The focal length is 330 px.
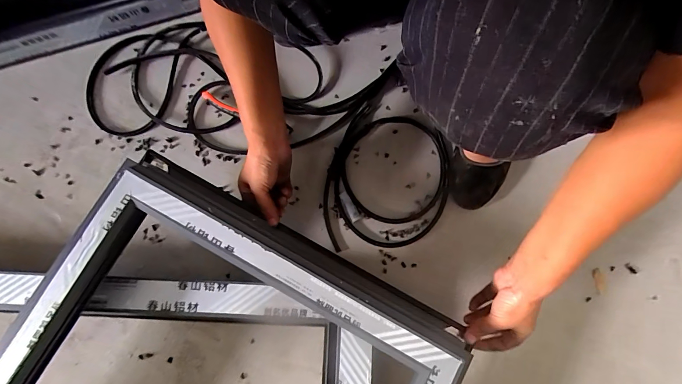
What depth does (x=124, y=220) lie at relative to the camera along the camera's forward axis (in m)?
0.423

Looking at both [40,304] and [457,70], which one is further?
[40,304]

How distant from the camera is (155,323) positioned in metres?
0.542

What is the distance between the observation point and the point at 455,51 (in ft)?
0.593

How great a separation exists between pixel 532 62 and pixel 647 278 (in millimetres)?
615

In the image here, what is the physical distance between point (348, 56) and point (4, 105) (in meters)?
0.638

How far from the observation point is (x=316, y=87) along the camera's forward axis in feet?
2.056

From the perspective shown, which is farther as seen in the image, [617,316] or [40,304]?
[617,316]

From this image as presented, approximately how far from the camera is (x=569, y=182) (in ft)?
1.210

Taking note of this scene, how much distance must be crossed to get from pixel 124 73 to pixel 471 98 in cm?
65.3

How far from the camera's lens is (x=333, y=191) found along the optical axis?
22.80 inches

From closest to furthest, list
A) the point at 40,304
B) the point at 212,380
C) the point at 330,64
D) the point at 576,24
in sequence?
1. the point at 576,24
2. the point at 40,304
3. the point at 212,380
4. the point at 330,64

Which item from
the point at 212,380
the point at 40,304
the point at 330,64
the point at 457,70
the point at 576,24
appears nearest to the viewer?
the point at 576,24

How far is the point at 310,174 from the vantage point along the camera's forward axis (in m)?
0.593

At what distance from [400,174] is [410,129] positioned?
85 mm

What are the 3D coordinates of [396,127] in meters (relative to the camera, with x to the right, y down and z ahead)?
(0.101, -0.118, 0.604)

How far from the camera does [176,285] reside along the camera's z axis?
47.5 cm

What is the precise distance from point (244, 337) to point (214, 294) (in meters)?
0.109

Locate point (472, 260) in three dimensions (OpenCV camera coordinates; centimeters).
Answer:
(22.6, 11.8, 57.2)

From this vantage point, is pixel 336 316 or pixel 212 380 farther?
pixel 212 380

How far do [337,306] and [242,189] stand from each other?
0.709 feet

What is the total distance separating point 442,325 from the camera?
0.472 meters

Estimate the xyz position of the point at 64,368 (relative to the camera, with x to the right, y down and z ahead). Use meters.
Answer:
(-0.434, 0.278, 0.522)
